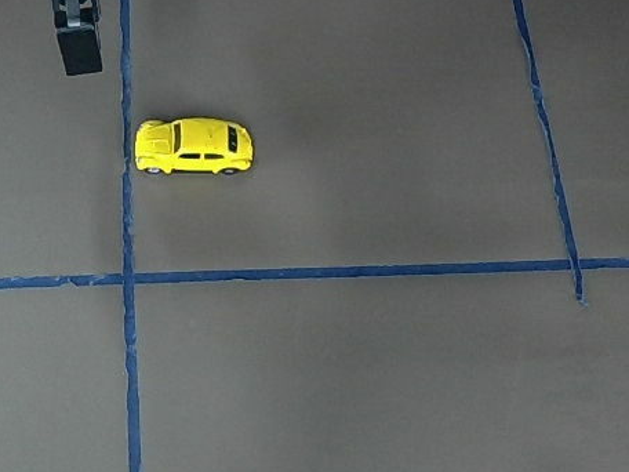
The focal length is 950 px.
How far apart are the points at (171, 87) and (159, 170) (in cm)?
8.8
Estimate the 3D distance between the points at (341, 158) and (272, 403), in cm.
23.7
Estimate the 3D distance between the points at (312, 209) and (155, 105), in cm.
17.7
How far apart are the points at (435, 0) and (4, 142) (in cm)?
45.3
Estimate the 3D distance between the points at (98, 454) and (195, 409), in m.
0.087
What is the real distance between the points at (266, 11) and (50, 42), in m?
0.218
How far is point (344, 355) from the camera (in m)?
0.814
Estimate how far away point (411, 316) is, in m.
0.834
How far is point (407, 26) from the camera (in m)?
0.960
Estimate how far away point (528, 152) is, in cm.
90.4
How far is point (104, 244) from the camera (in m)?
0.847
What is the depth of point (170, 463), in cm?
77.4
